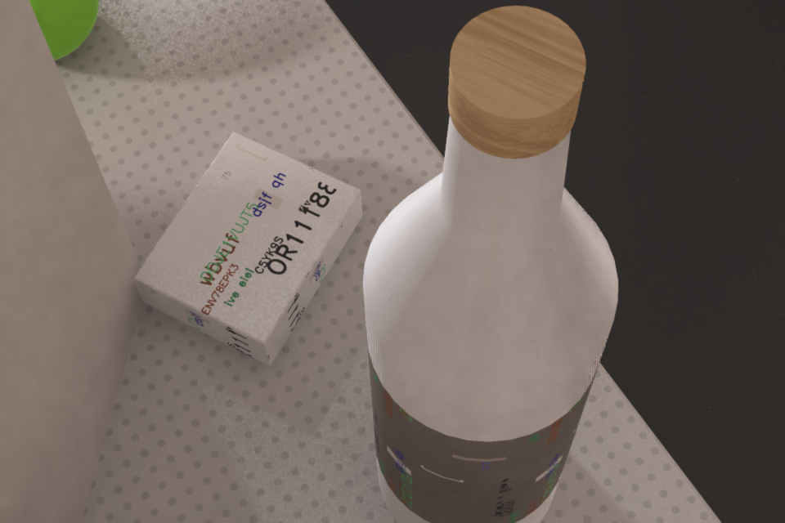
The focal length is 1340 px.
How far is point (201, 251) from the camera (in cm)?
58.3
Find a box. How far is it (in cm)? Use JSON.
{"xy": [250, 247], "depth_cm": 58.3}
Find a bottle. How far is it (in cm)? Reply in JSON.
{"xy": [489, 289], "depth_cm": 35.4}
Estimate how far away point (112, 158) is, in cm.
63.4
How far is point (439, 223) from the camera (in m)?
0.353
